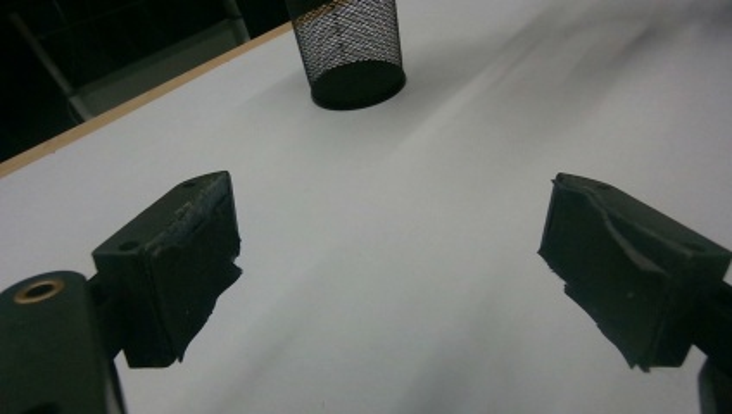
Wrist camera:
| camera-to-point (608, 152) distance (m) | 0.21 |
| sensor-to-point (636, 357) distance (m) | 0.07 |
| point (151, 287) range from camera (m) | 0.07 |
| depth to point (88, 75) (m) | 1.42 |
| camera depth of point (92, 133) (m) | 0.36 |
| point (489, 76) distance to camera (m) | 0.30 |
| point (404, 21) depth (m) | 0.43 |
